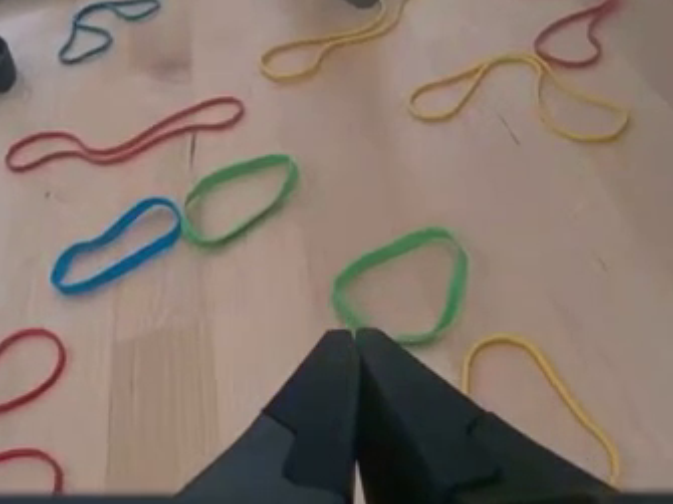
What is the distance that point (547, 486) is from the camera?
0.196ft

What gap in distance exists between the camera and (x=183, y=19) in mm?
472

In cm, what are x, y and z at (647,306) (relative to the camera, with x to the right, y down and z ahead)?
(12.0, 2.1, 25.8)

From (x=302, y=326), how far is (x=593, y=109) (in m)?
0.19

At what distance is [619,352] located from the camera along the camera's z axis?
0.812ft

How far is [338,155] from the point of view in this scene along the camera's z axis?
1.134 feet

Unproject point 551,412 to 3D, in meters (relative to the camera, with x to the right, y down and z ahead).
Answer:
(0.076, 0.057, 0.236)

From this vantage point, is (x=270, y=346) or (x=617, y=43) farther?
(x=617, y=43)

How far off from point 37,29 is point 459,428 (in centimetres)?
54.2

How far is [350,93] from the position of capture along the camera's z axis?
37.9cm

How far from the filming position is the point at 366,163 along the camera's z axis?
337 mm

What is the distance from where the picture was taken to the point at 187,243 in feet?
1.05

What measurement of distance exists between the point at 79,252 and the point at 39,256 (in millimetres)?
24

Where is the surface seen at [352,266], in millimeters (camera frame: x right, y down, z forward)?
(7, 6, 295)

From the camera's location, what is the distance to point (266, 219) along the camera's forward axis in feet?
1.06

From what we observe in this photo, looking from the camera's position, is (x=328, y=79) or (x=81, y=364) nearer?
(x=81, y=364)

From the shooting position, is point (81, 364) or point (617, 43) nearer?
point (81, 364)

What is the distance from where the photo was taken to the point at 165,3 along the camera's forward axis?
19.45 inches

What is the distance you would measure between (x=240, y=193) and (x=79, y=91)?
17.6 cm

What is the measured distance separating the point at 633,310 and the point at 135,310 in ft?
0.70

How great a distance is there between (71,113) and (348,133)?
7.58 inches

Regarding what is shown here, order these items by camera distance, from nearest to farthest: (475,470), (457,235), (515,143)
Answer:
(475,470) < (457,235) < (515,143)

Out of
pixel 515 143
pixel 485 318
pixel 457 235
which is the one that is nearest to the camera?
pixel 485 318
